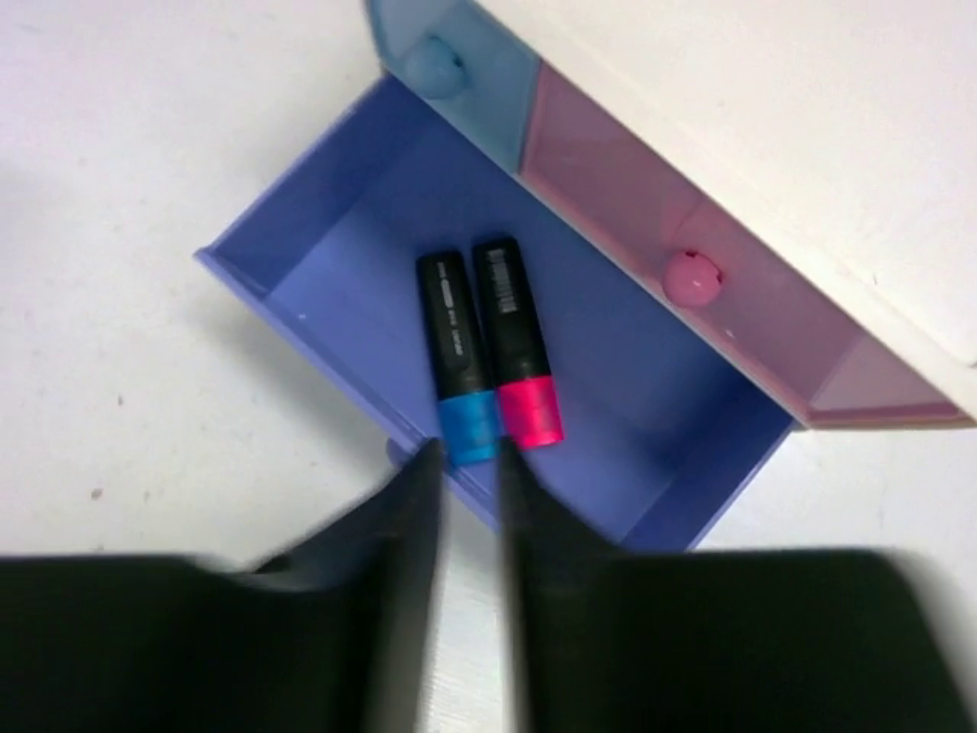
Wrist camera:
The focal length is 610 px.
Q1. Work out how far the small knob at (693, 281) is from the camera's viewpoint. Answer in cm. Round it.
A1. 20

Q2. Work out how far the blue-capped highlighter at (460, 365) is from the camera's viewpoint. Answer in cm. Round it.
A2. 29

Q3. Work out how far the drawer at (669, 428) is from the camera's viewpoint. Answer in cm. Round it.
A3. 31

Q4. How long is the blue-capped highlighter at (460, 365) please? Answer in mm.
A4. 104

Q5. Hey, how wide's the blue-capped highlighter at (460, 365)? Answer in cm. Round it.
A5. 3

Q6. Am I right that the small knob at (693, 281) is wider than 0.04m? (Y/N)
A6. N.

